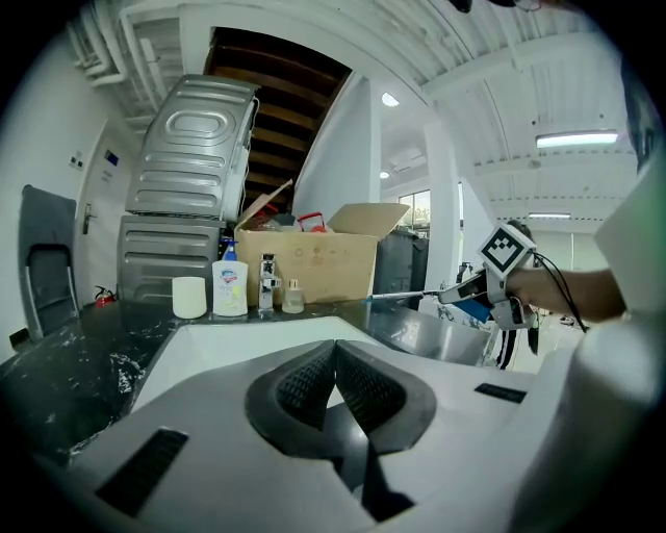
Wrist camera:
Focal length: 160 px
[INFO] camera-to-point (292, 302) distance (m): 0.47
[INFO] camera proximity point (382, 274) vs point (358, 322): point (358, 322)
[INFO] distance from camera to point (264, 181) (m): 1.86
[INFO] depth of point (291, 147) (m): 1.55
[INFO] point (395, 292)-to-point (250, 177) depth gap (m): 0.44
